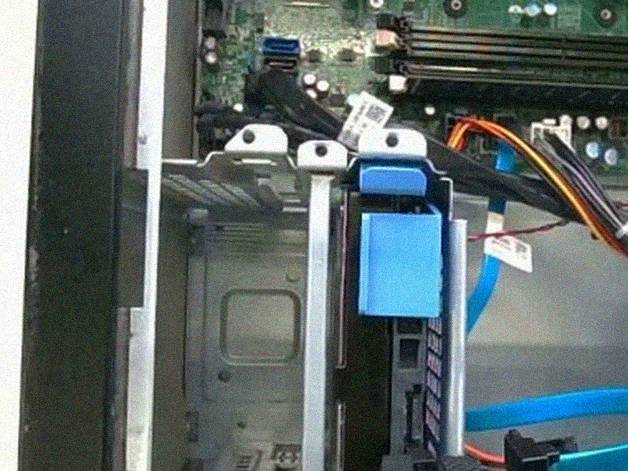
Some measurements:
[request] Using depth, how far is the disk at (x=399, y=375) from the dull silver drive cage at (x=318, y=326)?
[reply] ~25 mm
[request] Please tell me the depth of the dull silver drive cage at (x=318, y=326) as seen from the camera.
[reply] ~168 mm
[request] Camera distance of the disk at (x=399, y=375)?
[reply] ~170 mm
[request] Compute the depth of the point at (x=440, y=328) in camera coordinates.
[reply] ~173 mm
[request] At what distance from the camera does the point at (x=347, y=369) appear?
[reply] ~170 mm
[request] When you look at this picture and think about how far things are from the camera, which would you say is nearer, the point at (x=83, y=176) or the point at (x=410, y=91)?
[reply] the point at (x=83, y=176)
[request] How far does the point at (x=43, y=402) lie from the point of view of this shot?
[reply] ~149 mm
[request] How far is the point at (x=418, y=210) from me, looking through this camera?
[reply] ~174 mm
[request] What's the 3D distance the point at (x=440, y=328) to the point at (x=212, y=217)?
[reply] ~174 mm
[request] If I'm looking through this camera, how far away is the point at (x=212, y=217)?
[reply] ~322 mm
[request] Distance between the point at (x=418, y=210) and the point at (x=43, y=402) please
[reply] ~100 mm
